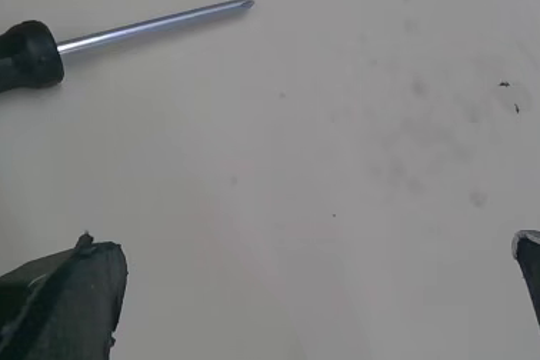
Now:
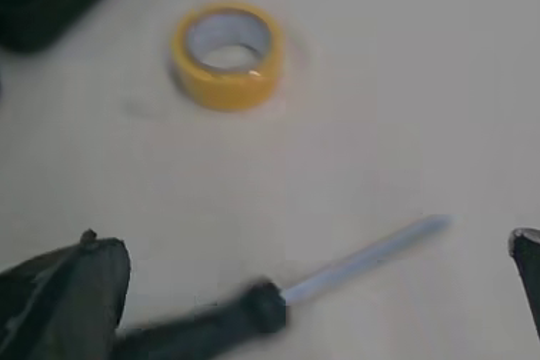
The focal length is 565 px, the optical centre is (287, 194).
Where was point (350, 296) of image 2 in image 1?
[138, 59]
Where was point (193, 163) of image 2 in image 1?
out of view
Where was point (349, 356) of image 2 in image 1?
[128, 115]
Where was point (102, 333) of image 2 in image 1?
on the gripper
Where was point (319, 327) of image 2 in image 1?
[99, 86]
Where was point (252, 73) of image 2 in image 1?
out of view
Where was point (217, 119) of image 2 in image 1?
out of view
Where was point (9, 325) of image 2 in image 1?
on the gripper
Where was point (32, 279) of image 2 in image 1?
on the gripper
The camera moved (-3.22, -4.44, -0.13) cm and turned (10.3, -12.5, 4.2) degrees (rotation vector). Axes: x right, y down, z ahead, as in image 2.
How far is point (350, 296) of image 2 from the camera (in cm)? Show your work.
In image 1: (138, 59)
Lens distortion: small
Corrected for the turn = (138, 59) rotated by (-10.3, 12.5, -4.2) degrees = (262, 172)
Disparity in y = 172 - 296 = -124 px
Pixels from centre = 172 - 194 = -22 px
Depth = (focal length * move down - pixels from centre * move ahead) / disparity = (565 * (-4.44) - (-22) * (-0.13)) / (-124) = (-2508.6 - 2.86) / (-124) = -2511.46 / (-124) = 20.3 cm
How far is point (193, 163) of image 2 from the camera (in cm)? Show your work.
In image 1: out of view, so can't triangulate
Depth: about 22.9 cm
